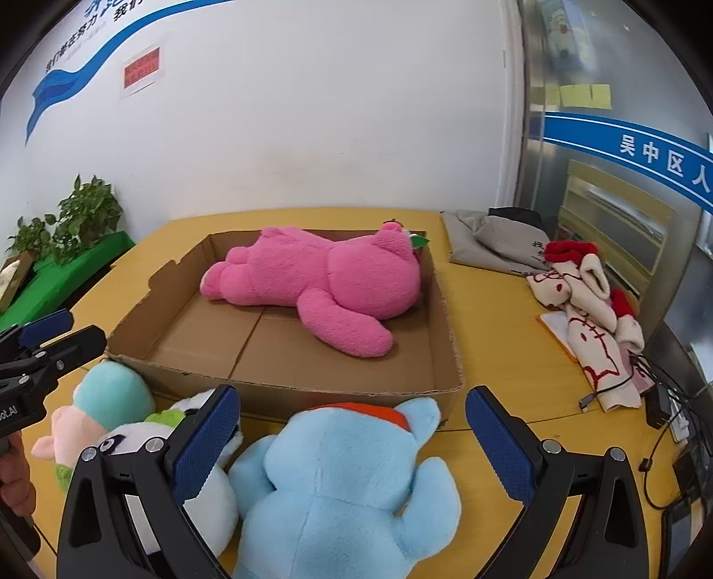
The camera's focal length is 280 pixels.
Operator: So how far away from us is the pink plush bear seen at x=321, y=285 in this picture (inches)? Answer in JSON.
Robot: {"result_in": 14.8}
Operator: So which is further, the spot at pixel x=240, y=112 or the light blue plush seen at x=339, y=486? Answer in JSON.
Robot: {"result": "spot at pixel x=240, y=112"}
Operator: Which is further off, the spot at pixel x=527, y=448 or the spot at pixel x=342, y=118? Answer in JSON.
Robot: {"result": "spot at pixel x=342, y=118"}
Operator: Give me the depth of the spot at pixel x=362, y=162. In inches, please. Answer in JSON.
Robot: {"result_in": 31.6}
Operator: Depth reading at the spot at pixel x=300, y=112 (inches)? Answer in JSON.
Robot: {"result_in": 27.7}
